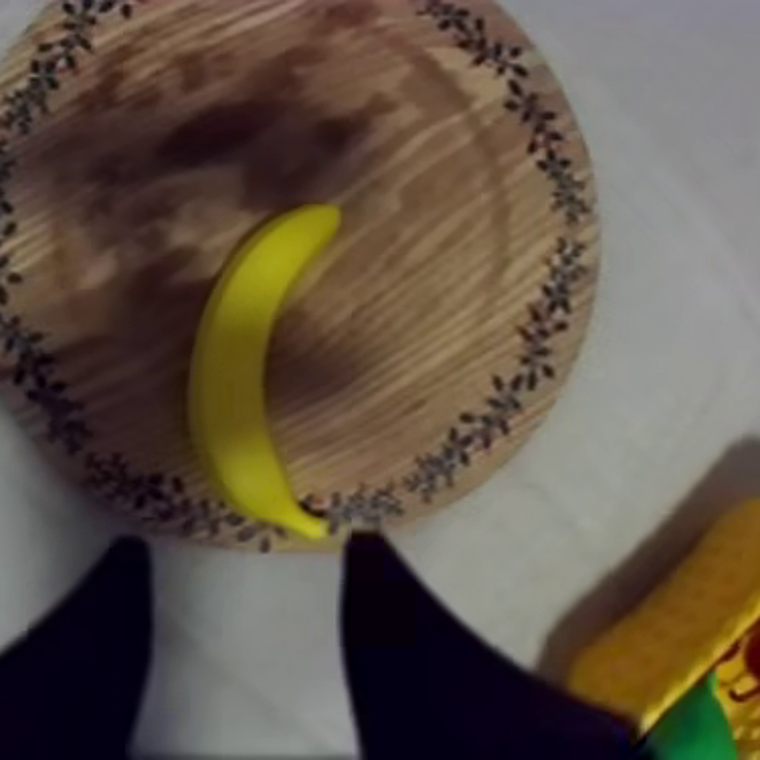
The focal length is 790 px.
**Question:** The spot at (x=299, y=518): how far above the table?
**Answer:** around 0.027 m

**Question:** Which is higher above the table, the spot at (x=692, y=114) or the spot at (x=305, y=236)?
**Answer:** the spot at (x=305, y=236)

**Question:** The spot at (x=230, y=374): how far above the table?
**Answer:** around 0.039 m

